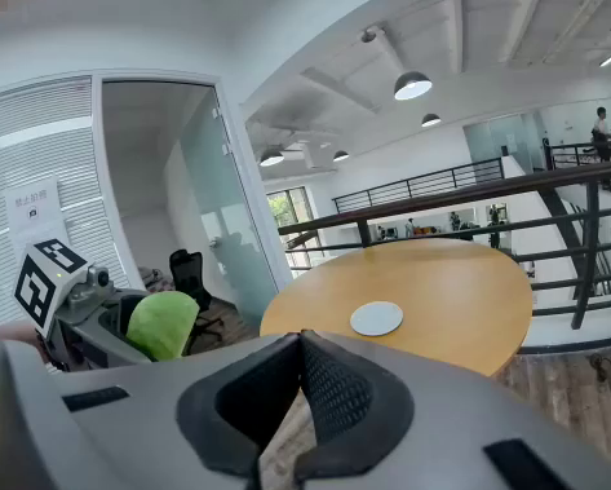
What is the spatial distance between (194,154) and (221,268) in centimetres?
134.2

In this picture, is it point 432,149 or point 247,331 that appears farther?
point 432,149

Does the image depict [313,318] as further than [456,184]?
No

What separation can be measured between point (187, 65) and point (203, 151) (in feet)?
2.67

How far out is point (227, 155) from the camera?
1487 mm

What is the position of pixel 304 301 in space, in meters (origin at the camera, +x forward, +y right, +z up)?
(0.817, -0.005, -0.242)

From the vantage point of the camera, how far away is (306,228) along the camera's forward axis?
162.1cm

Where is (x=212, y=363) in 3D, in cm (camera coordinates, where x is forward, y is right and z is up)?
(6.6, -3.6, -4.7)

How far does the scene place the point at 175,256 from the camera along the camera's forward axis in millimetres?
2228

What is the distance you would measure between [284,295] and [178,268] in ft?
6.62

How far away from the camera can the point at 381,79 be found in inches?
143.19

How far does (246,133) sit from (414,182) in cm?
599.7

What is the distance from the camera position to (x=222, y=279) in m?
2.38

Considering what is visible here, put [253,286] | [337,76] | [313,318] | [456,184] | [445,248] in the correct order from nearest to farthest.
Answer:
[313,318], [445,248], [253,286], [337,76], [456,184]

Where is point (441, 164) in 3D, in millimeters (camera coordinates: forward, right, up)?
(5148, 4283, 2474)

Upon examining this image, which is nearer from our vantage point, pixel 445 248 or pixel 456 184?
pixel 445 248

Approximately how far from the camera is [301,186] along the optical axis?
668.7 cm

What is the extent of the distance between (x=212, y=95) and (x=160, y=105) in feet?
1.85

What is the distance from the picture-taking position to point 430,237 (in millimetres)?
1025

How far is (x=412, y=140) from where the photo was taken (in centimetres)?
535.6

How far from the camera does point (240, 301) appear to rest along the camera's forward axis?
7.331 ft

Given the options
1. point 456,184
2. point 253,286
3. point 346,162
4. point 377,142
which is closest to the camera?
point 253,286

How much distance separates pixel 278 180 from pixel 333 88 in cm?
280.5
